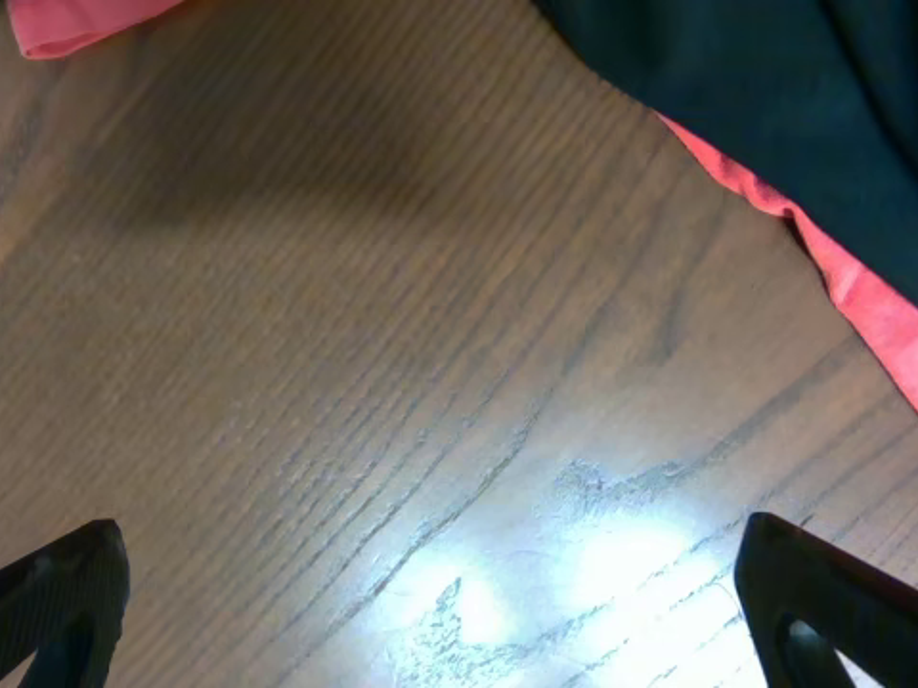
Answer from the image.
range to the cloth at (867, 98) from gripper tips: 18.8 cm
